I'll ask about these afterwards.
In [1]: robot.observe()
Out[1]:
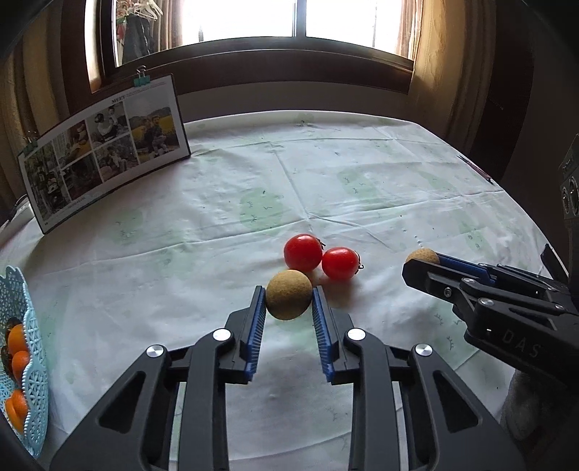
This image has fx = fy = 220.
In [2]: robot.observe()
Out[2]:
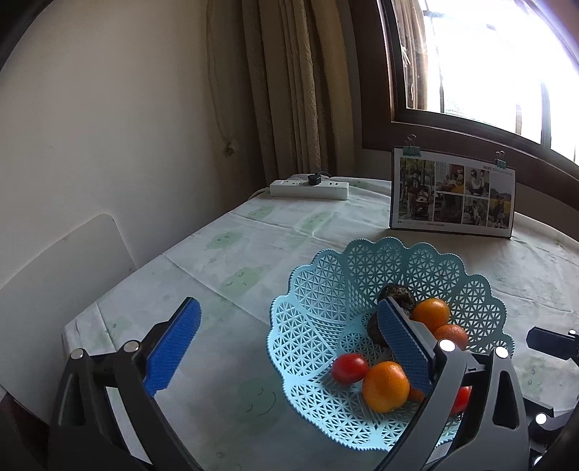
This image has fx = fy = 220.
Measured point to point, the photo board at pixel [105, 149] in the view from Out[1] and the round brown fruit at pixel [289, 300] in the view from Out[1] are 33.1 centimetres apart.
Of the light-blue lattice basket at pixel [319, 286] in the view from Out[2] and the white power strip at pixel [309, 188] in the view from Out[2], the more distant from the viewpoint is the white power strip.
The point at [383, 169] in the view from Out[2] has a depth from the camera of 78.3 centimetres.
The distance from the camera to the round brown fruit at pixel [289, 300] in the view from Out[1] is 11.6 centimetres.
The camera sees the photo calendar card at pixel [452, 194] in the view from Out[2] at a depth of 31.5 centimetres.
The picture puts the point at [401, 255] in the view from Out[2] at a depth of 23.3 centimetres.
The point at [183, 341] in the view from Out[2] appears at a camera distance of 8.7 centimetres.
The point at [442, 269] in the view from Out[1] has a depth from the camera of 10.9 centimetres.
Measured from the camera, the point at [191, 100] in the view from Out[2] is 57.9 centimetres away.
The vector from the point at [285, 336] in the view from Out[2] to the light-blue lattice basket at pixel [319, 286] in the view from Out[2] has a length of 6.9 centimetres.
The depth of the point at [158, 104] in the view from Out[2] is 49.7 centimetres.
